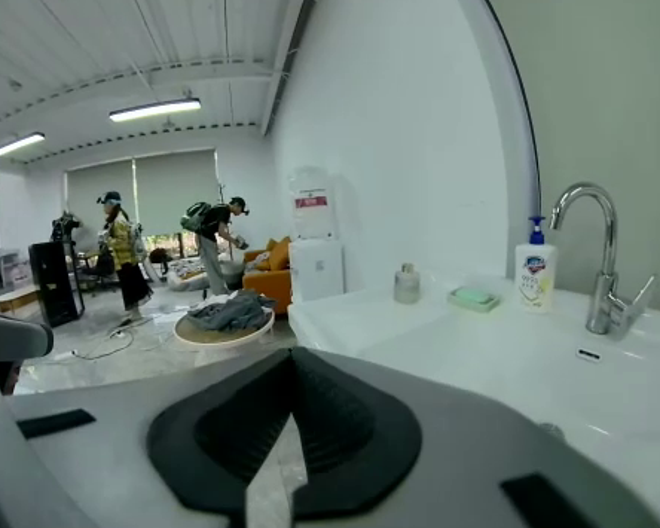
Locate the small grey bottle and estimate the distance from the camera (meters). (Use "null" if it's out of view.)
x=408, y=283, 0.59 meters
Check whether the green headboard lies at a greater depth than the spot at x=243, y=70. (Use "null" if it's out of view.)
null
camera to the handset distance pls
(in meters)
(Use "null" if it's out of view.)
null
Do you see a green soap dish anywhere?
yep
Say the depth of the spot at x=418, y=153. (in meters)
around 0.75 meters
